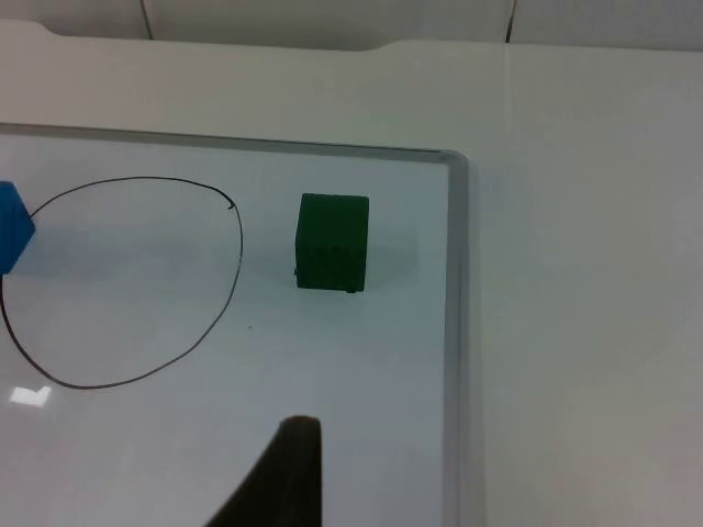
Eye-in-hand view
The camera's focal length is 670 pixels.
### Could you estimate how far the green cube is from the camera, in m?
0.448

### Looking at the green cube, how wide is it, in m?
0.049

